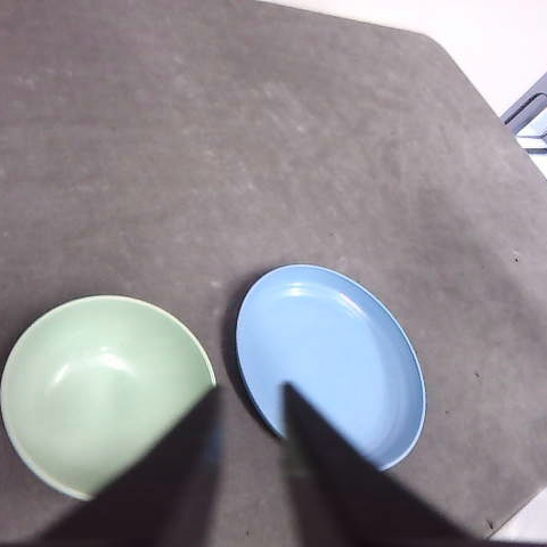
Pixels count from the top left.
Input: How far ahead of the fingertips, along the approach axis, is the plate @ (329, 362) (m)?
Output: 0.327 meters
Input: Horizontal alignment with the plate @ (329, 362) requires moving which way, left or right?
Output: right
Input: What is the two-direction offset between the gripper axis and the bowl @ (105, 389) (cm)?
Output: left: 11.0 centimeters and down: 14.2 centimeters
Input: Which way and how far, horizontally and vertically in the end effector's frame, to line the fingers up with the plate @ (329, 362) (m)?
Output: right: 0.072 meters and down: 0.181 meters
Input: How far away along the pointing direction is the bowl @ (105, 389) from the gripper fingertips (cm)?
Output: 22.3 centimeters
